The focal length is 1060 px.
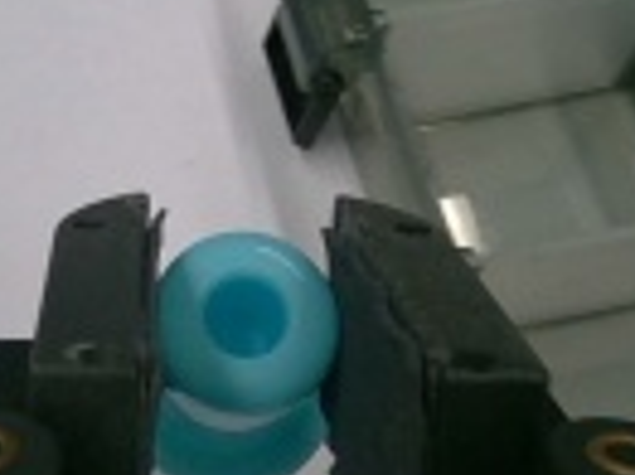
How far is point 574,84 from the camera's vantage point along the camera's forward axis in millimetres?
235

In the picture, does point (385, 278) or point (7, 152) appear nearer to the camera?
point (385, 278)

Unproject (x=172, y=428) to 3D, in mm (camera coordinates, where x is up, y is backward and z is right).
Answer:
(-17, -96, -13)

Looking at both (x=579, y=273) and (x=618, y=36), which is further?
(x=618, y=36)

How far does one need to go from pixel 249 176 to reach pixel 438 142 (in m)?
0.041

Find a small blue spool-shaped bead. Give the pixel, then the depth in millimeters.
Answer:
[239,351], 89 millimeters

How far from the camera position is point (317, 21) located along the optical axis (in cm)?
20.3

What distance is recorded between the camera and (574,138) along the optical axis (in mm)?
237

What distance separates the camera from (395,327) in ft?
0.265

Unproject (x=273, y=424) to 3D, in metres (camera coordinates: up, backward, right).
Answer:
(-0.017, -0.096, -0.004)

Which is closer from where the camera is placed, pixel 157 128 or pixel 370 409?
pixel 370 409

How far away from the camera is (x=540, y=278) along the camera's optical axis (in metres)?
0.190

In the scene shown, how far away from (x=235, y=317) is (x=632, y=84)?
6.74 inches

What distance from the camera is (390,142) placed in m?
0.191

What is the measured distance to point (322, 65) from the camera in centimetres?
20.3

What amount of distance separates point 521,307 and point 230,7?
3.77 inches

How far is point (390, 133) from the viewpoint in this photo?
0.191 metres
